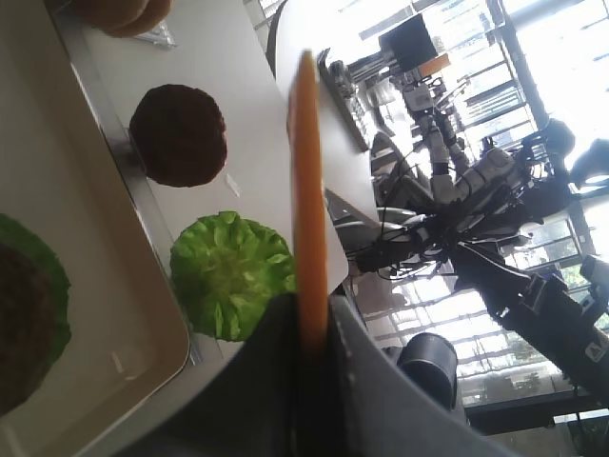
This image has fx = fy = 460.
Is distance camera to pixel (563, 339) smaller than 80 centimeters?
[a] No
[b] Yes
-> b
